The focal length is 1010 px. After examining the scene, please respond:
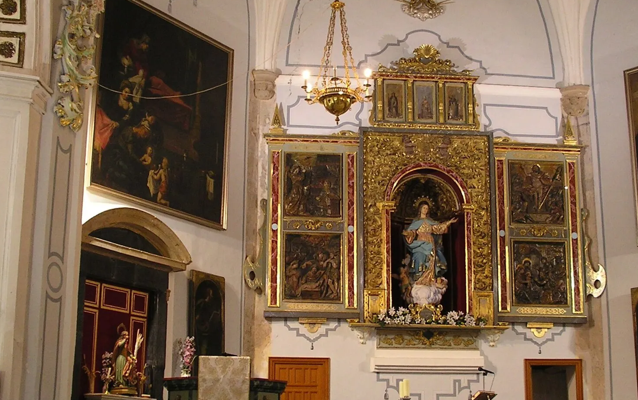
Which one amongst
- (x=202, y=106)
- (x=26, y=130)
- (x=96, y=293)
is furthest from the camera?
(x=202, y=106)

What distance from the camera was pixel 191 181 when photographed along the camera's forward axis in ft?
49.4

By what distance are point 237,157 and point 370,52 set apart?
125 inches

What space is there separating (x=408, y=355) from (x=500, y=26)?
609 centimetres

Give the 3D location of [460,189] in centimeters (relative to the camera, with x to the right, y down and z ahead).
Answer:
(237, -17, 1690)

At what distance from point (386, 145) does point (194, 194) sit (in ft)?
11.7

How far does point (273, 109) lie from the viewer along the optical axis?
1686 centimetres

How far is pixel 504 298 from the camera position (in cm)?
1656

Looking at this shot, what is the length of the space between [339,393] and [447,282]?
264 centimetres

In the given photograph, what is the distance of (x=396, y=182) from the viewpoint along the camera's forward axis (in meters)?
16.8

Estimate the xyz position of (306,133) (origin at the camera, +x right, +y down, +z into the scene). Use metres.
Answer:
(-0.21, -1.12, 16.84)

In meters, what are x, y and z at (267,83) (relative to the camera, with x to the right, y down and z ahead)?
(-0.87, -1.95, 16.78)

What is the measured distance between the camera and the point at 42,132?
10.1m

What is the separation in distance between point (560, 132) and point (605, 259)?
2.30 meters

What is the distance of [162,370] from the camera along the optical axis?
13.9 m

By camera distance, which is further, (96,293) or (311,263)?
(311,263)

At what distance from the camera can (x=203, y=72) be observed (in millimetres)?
15686

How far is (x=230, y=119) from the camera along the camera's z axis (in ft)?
52.7

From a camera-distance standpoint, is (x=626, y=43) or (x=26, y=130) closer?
(x=26, y=130)

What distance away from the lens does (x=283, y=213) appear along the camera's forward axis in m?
16.3

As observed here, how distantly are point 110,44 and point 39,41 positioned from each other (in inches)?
158

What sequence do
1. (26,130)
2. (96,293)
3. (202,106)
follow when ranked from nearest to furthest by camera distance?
(26,130) → (96,293) → (202,106)

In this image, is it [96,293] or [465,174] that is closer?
[96,293]
